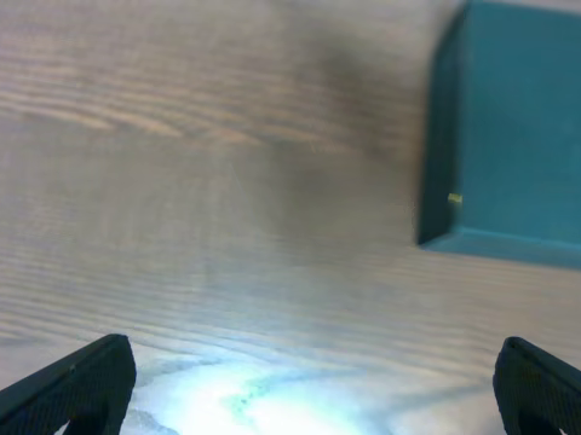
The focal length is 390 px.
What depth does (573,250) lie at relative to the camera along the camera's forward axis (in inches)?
9.84

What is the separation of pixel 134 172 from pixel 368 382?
26.0 centimetres

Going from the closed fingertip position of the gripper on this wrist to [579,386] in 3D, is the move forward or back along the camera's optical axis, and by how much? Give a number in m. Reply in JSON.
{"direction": "back", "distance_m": 0.030}

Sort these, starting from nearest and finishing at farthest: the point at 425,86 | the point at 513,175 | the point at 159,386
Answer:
the point at 513,175, the point at 159,386, the point at 425,86

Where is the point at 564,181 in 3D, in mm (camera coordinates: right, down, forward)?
(184, -24, 252)

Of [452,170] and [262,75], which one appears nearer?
[452,170]

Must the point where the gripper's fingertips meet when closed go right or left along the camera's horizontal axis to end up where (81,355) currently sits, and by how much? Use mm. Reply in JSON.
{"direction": "left", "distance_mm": 47}

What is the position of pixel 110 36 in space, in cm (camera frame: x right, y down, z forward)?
(-16.3, -16.5, 36.5)

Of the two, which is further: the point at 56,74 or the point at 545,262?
the point at 56,74

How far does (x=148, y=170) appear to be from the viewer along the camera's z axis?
13.43 inches

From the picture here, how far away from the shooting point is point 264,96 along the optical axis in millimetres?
354

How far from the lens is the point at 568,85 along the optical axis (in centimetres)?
26.5

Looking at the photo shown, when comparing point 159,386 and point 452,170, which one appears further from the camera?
point 159,386

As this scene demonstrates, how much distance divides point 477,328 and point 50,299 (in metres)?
0.347

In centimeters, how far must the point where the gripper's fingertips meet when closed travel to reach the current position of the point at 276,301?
22.9

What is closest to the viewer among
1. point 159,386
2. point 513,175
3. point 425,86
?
point 513,175

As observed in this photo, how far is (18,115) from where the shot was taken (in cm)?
35.1

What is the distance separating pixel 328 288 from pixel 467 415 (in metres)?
0.149

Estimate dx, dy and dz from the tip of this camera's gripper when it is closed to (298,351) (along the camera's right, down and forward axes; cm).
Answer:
(0.2, 7.3, 21.8)

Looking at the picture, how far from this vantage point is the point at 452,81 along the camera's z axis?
28.9cm

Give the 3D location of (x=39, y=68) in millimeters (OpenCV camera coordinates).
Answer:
(-223, -133, 360)

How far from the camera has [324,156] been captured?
344 mm

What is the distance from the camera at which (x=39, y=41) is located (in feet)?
1.197

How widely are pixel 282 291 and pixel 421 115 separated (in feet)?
0.658

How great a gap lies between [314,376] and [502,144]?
0.726 feet

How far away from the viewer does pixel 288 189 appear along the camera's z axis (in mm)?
338

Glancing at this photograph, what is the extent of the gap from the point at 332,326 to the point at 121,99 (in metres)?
0.268
